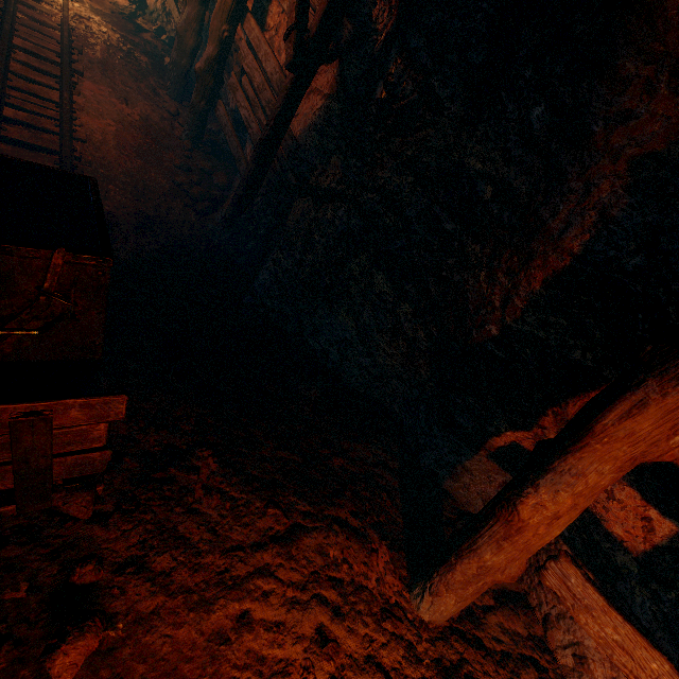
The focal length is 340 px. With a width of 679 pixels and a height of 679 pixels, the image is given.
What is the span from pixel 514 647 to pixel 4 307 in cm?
394

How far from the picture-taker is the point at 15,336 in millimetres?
1732

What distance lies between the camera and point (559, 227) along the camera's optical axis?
2.29m

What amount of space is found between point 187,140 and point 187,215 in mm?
2060

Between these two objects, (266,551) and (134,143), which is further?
(134,143)

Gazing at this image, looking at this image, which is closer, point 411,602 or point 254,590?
point 254,590

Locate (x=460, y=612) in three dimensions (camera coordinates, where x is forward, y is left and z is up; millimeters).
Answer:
(2635, -943, -2120)

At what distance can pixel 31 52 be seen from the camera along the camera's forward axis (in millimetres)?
5422

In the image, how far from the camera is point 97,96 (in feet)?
18.6

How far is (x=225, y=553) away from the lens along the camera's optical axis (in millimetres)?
2213

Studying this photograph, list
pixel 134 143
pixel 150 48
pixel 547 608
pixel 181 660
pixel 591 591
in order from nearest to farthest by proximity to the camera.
pixel 181 660 < pixel 591 591 < pixel 547 608 < pixel 134 143 < pixel 150 48

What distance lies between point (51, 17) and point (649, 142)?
9.47 m

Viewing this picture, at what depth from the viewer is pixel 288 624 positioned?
83.4 inches

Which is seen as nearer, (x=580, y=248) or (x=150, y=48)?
(x=580, y=248)

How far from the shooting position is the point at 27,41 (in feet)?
17.9

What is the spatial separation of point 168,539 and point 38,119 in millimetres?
5872

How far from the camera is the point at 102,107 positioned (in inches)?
218

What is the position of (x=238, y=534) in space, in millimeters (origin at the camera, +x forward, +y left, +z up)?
(2303, 687, -1320)

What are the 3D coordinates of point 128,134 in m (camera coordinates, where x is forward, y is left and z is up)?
(5.57, 3.46, 3.37)

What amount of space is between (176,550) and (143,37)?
10562 millimetres

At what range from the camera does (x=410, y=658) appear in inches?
89.0

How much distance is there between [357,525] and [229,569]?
1.07 meters

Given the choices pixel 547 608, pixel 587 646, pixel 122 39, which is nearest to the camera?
pixel 587 646
